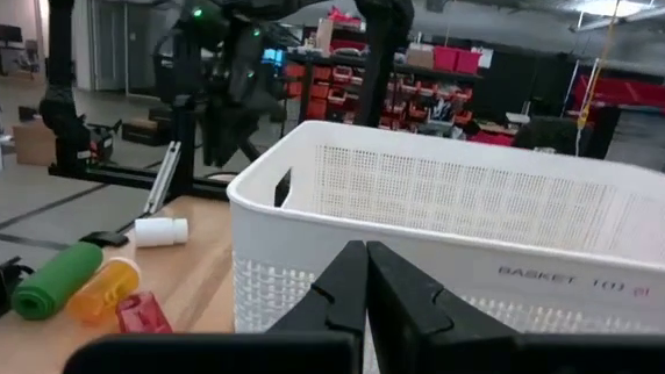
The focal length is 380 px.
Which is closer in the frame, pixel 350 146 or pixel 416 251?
pixel 416 251

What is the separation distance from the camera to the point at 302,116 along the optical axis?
2.35 m

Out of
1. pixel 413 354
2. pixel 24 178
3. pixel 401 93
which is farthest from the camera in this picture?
pixel 24 178

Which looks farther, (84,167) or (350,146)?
(84,167)

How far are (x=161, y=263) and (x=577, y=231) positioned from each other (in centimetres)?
50.6

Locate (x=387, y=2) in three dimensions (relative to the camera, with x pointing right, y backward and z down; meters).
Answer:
(0.095, -0.646, -0.316)

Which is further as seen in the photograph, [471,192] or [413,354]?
[471,192]

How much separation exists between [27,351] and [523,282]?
1.335 ft

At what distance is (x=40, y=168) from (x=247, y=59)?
3246 mm

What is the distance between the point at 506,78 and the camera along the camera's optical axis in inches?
135.71

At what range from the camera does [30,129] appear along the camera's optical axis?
285.7 cm

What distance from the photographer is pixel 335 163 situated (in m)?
0.41

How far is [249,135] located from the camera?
532 millimetres

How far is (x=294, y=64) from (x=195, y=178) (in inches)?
71.23

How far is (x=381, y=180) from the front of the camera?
41.3cm

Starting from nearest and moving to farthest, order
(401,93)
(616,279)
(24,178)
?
1. (616,279)
2. (401,93)
3. (24,178)

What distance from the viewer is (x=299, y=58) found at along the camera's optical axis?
7.788 ft

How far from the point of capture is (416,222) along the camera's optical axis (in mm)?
422

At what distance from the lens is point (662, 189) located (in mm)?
361

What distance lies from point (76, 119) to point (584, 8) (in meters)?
4.22

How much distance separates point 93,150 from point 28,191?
2.30 m

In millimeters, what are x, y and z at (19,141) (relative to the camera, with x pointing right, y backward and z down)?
(-2449, -2862, -359)

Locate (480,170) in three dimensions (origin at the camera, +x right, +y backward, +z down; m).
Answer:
(0.159, -0.404, -0.018)
